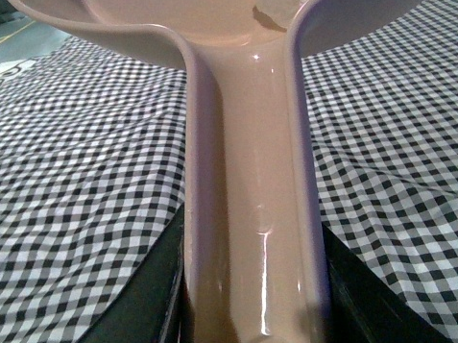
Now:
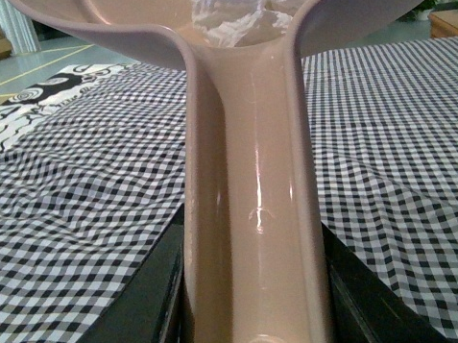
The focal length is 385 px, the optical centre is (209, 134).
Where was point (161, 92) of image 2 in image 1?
[75, 92]
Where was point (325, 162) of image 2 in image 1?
hidden
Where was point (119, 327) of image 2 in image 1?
on the gripper
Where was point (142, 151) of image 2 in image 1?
[50, 186]
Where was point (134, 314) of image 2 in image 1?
on the gripper
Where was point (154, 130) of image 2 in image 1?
[66, 150]
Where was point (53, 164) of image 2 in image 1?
out of view
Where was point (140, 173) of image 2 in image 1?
[48, 223]
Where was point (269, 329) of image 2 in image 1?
moved
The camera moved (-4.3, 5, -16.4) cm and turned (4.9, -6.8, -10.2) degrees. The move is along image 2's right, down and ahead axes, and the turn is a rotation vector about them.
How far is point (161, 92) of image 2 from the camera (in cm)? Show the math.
Same point in image 1: (75, 92)
Lens distortion: small
Without the rotation = (75, 92) rotated by (-4.9, 6.8, 10.2) degrees = (131, 108)
Shift in x = 131 − 161 = -30 px
Pixels from centre = 131 − 209 = -78 px
Depth = (focal length × move right − pixels from centre × move ahead) / shift = (385 × (-4.3) − (-78) × (-16.4)) / (-30) = (-1655.5 − 1279.2) / (-30) = -2934.7 / (-30) = 97.8 cm
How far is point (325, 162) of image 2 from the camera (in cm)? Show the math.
Same point in image 1: hidden, so can't triangulate
Depth by eye ≈ 70.3 cm
